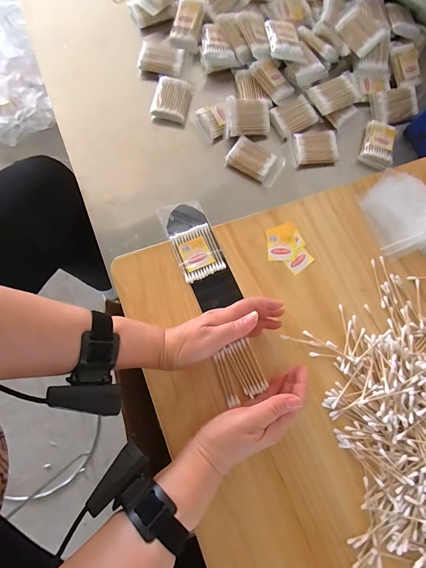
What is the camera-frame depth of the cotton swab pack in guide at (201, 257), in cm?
44.8
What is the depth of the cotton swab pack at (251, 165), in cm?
53.8
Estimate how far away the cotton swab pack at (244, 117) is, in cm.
53.8
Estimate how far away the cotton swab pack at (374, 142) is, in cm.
55.9
